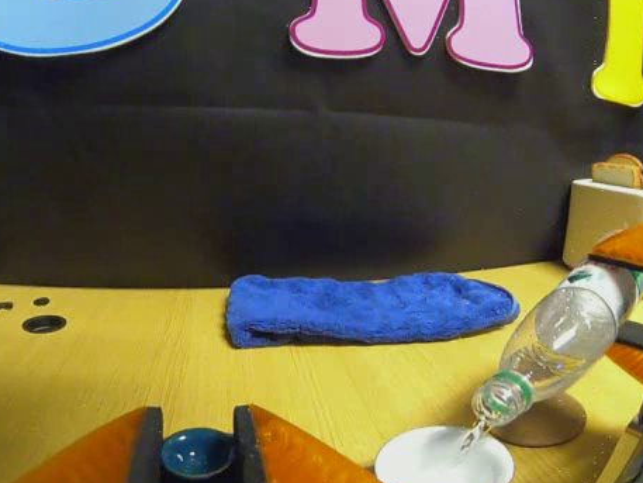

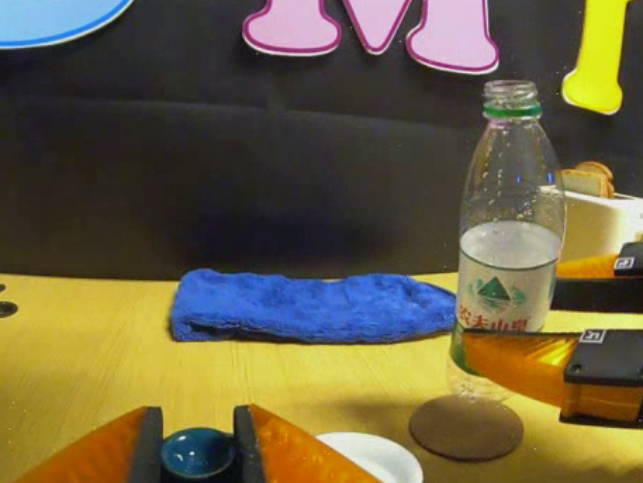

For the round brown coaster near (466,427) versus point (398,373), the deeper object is point (398,373).
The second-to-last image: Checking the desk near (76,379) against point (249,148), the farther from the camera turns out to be point (249,148).
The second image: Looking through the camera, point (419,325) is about 50.5 cm away.
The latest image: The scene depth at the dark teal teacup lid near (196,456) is 11.9 cm.
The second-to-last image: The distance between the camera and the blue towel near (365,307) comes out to 56.3 cm.
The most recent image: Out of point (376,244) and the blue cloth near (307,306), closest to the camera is the blue cloth near (307,306).
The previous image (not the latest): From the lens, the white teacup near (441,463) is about 25.6 cm away.
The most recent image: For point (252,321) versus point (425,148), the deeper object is point (425,148).
